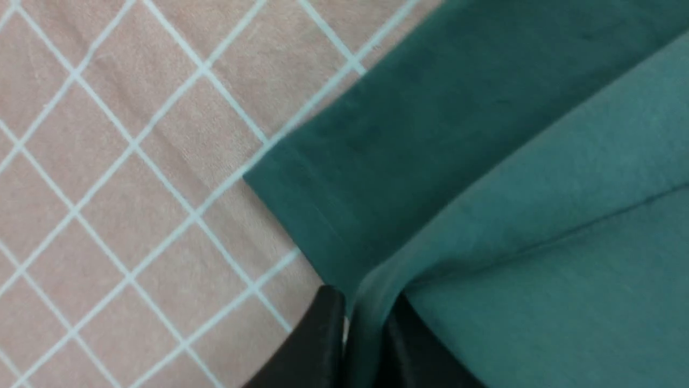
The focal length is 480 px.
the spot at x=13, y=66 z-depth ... 8.7 inches.
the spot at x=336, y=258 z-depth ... 7.4 inches.
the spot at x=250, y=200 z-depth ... 7.9 inches.
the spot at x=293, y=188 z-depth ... 7.5 inches.
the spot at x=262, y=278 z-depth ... 8.1 inches.
